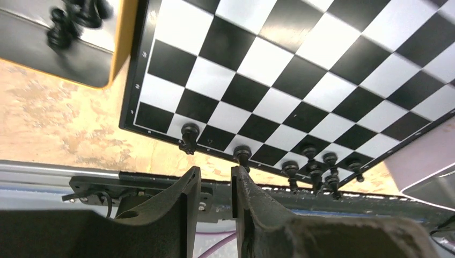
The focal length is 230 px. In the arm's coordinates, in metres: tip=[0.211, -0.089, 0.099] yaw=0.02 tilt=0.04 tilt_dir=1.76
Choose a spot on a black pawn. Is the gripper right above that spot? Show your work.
Black pawn: pixel (87, 18)
Spot straight below the gripper: (222, 100)
Gap right in the picture ≈ -0.089 m
Gap up in the picture ≈ 0.067 m
Picture right, in the arm's axes = (cos(yaw), sin(yaw)) = (cos(0.02), sin(0.02)) = (1.000, 0.020)
Picture up, in the arm's axes = (-sin(yaw), cos(yaw)) = (-0.020, 1.000)
Move = gap right × picture right + gap up × picture up = -0.089 × (1.000, 0.020) + 0.067 × (-0.020, 1.000) = (-0.090, 0.065) m
New position = tip + move = (0.211, -0.089) + (-0.090, 0.065) = (0.121, -0.024) m
Distance to move = √((-0.090)² + 0.065²) = 0.111 m
Lined up (within 0.02 m)? 0.111 ≥ 0.02, so no
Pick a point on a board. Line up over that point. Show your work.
Board: pixel (290, 74)
Spot straight below the gripper: (222, 100)
Gap right in the picture ≈ 0.053 m
Gap up in the picture ≈ 0.027 m
Picture right, in the arm's axes = (cos(yaw), sin(yaw)) = (cos(0.02), sin(0.02)) = (1.000, 0.020)
Picture up, in the arm's axes = (-sin(yaw), cos(yaw)) = (-0.020, 1.000)
Move = gap right × picture right + gap up × picture up = 0.053 × (1.000, 0.020) + 0.027 × (-0.020, 1.000) = (0.052, 0.028) m
New position = tip + move = (0.211, -0.089) + (0.052, 0.028) = (0.263, -0.061) m
Distance to move = √(0.052² + 0.028²) = 0.059 m
Lined up already (within 0.02 m)? 0.059 ≥ 0.02, so no
